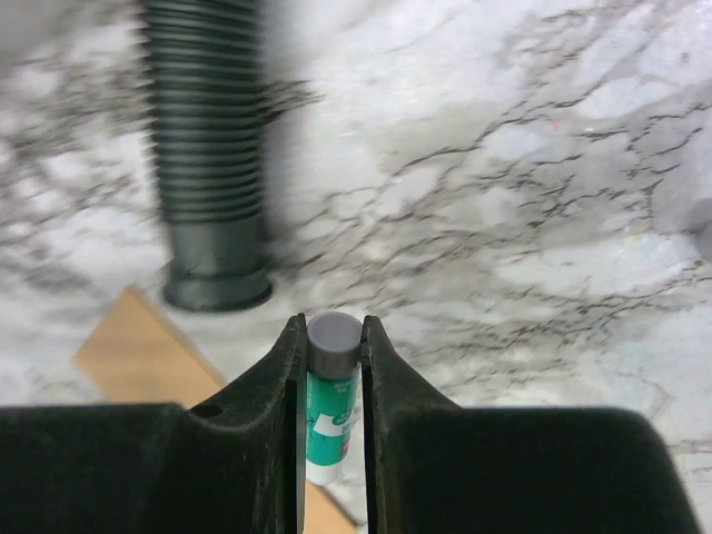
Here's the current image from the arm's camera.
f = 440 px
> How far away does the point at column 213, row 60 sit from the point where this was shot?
16.0 centimeters.
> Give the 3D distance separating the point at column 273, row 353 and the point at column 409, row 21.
13.7 centimeters.
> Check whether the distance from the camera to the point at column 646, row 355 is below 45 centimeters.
Yes.
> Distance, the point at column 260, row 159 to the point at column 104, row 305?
16.6 centimeters.
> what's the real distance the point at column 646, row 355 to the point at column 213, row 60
21.4 centimeters.
